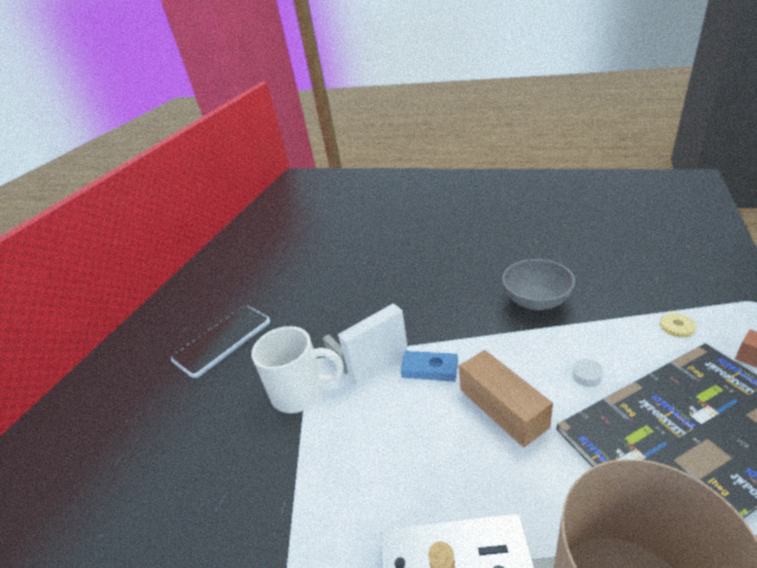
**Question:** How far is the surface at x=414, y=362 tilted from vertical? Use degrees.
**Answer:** 90

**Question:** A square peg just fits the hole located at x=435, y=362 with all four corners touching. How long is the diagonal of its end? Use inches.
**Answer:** 0.8

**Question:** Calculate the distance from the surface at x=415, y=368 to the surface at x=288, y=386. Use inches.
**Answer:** 6.9

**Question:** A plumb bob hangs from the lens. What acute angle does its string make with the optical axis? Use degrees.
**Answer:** 54

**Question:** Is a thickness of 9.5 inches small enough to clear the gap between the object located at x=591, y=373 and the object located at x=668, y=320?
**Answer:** no

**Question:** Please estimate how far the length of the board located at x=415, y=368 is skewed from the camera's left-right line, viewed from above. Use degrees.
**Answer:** 13

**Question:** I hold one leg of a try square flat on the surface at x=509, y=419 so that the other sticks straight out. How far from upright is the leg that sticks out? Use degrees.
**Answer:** 90

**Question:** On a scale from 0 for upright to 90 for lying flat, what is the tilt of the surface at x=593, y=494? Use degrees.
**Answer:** 0

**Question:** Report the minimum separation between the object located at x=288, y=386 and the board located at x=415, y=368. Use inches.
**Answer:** 3.1

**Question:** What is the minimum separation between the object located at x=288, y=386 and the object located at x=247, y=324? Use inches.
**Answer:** 4.5

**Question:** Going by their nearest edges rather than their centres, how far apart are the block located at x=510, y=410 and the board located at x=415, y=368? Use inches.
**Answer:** 0.6

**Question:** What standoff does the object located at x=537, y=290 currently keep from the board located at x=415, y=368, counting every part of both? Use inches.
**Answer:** 5.2

